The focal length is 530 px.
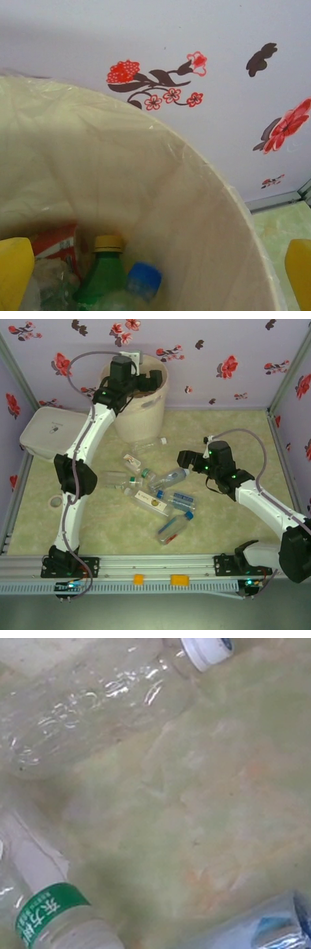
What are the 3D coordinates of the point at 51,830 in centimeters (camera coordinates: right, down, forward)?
(-6.6, 2.3, 34.9)

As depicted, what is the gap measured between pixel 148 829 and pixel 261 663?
4.84 inches

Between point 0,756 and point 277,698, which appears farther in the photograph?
point 0,756

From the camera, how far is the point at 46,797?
15.12 inches

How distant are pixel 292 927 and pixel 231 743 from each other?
0.134 m

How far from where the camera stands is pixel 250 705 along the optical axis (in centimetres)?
31.3

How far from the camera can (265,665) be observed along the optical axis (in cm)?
31.7

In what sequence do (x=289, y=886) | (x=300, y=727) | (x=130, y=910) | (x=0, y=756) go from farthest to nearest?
(x=0, y=756) > (x=130, y=910) > (x=300, y=727) > (x=289, y=886)

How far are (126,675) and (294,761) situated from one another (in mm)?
105

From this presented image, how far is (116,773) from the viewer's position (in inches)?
13.96

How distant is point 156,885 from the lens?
0.309m

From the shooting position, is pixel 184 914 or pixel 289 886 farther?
pixel 184 914

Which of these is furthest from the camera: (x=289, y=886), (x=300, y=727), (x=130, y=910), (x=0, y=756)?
(x=0, y=756)

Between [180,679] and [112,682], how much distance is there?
3.9cm

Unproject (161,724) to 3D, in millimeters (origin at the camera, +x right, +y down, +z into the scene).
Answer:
(4, -45, 341)

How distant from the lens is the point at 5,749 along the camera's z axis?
34.4cm

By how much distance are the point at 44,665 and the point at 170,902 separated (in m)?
0.180

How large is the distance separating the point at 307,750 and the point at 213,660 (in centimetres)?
7.4

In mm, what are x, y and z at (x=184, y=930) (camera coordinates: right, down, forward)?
(16, 73, 290)

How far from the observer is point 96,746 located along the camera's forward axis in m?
0.349

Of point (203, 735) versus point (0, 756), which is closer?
point (203, 735)

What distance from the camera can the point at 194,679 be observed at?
326 mm

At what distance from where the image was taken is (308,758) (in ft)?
0.921
